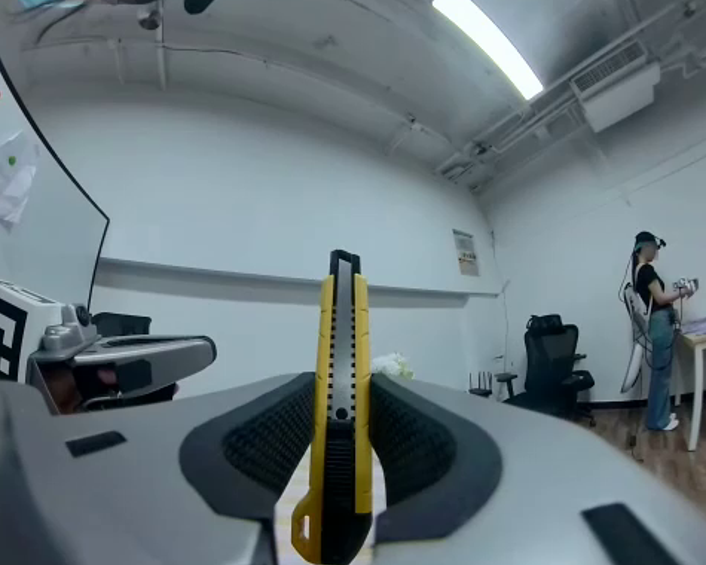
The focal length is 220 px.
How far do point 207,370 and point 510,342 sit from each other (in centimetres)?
316.6

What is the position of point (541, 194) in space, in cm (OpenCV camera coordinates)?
(233.9, -105.7, 216.6)

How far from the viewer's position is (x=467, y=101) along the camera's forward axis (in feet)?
5.92

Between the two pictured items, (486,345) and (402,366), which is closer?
(402,366)

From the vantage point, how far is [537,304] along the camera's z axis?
224.6cm

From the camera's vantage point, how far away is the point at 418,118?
1865 mm

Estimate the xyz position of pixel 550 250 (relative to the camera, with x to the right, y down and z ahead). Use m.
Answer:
(2.323, -0.344, 2.121)

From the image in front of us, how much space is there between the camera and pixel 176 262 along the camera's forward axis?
1.10m

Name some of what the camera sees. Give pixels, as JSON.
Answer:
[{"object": "yellow utility knife", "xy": [339, 385]}]

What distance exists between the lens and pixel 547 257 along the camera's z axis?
7.062 ft

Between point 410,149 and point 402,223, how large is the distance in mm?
1074

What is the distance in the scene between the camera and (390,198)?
204.6cm

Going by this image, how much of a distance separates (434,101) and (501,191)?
5.195 ft

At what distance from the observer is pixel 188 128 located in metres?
1.26

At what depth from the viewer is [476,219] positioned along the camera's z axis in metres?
2.79

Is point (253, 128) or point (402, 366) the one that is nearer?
point (402, 366)

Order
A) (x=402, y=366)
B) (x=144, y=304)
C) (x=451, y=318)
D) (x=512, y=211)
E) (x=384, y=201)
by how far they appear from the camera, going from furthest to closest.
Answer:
(x=512, y=211) > (x=451, y=318) > (x=384, y=201) > (x=144, y=304) > (x=402, y=366)

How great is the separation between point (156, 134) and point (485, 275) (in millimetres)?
3563
